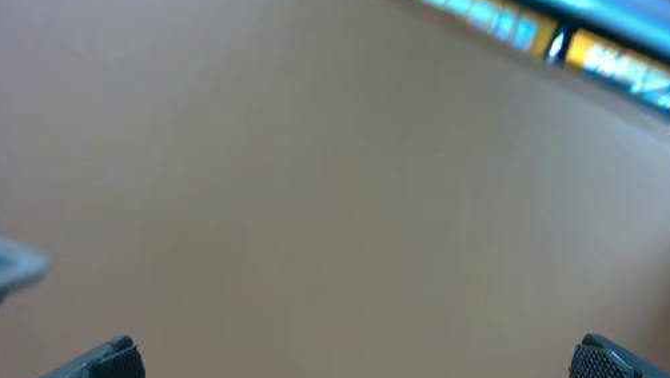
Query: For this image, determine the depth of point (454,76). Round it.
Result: About 0.71 m.
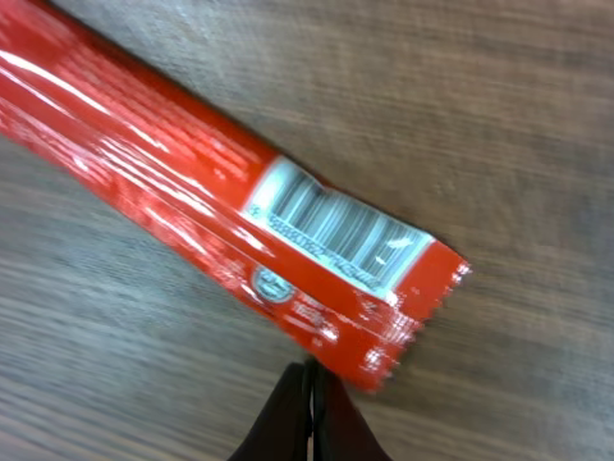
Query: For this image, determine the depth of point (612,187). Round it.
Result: About 0.07 m.
